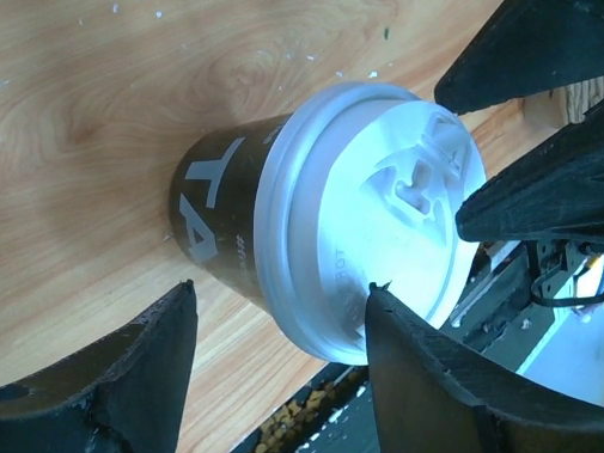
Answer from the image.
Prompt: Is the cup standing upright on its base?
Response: No, it's tipped on its side.

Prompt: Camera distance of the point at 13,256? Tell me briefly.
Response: I'd estimate 18.5 cm.

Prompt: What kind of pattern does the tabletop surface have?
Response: It has a light brown wood-grain pattern with wavy lines.

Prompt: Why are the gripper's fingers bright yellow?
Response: They aren't yellow; they're black.

